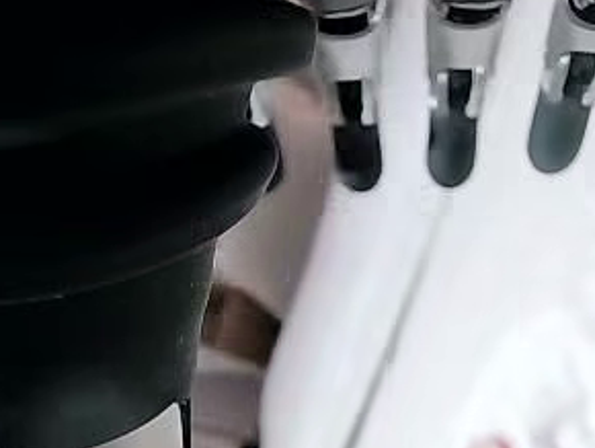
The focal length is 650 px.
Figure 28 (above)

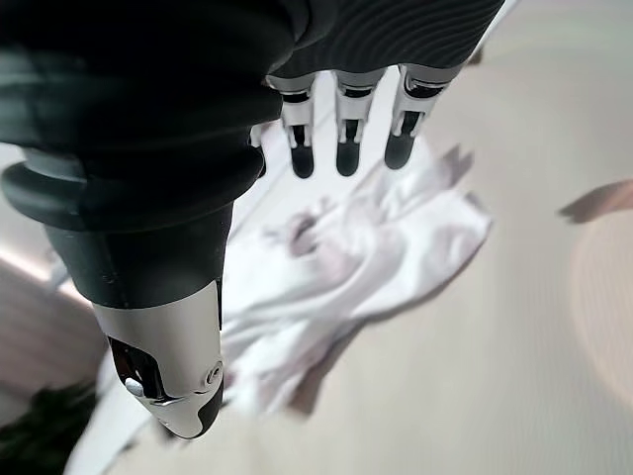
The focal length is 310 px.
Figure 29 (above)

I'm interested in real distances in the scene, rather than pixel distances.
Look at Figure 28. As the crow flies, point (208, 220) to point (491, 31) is 10.8cm.
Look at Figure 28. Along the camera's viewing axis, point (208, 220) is 6.7cm out.
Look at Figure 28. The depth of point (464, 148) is 18.0cm.
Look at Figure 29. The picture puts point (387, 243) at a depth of 27.6cm.
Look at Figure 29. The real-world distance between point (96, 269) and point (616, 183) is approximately 29.6cm.
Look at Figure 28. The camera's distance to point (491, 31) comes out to 15.2cm.
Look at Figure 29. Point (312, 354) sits 29.0cm from the camera.
